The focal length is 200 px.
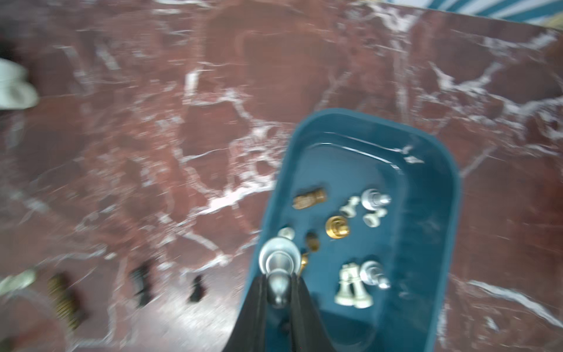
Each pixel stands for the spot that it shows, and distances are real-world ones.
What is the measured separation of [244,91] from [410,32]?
0.241 meters

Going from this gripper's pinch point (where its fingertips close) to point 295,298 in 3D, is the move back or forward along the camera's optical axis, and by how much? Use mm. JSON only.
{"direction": "back", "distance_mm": 18}

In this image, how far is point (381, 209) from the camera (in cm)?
23.8

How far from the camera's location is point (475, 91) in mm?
257

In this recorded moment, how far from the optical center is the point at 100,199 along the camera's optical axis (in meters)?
0.269

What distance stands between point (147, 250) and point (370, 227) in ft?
0.928

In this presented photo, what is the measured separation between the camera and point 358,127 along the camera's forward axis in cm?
20.9

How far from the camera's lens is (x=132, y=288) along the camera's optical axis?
251mm

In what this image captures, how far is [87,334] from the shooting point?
247 mm

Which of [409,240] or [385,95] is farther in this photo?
[385,95]

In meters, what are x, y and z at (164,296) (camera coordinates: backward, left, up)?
(-0.248, 0.140, -0.144)

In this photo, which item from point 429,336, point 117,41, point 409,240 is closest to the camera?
point 429,336

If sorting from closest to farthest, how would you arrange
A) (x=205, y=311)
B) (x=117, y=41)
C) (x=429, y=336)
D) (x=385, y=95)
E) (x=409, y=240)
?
(x=429, y=336) < (x=409, y=240) < (x=205, y=311) < (x=385, y=95) < (x=117, y=41)

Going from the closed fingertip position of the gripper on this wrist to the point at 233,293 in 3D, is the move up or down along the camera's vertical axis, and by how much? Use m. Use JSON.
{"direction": "down", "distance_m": 0.087}

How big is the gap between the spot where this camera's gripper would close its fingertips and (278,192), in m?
0.107

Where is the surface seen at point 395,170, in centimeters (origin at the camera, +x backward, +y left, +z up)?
(-24.3, -14.7, 0.3)

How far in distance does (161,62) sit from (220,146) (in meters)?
0.150

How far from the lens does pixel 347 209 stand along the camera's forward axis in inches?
9.22

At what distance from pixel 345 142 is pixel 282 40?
165mm

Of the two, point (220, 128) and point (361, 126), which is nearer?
point (361, 126)

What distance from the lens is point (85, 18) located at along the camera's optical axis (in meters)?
0.306

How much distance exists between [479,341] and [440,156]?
0.682 feet

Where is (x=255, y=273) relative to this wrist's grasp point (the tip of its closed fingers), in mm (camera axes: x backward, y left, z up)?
(-87, 20, -35)

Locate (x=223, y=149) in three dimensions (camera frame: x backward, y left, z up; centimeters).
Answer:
(-26.7, 7.1, 2.9)

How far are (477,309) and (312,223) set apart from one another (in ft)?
0.679

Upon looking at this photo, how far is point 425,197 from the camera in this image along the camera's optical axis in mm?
212
